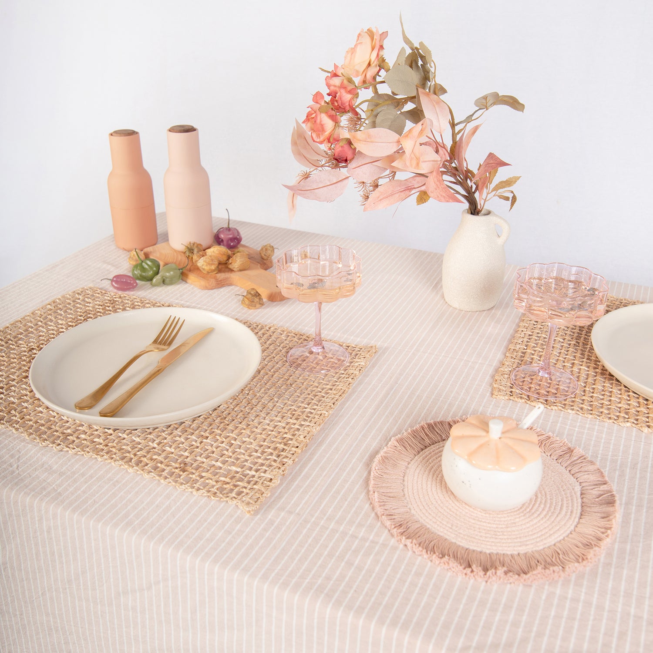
how big is the pink pepper grinder located at (186, 190) lengthwise
183 millimetres
For this image, determine the depth of the pink coupe glass located at (557, 310).
1177 millimetres
If you measured the white ceramic dinner plate located at (166, 390) with a tape, what would you get along its longest side?
284 millimetres
Determine the physical width of the flower arrangement.
285 millimetres
Check whether the width of the pink coupe glass located at (557, 310) is under 80 millimetres. Answer yes or no.
no
Looking at this picture, how long is the pink coupe glass located at (557, 310)?
168 millimetres
From this photo, how wide is the pink pepper grinder located at (186, 190)?
70 millimetres
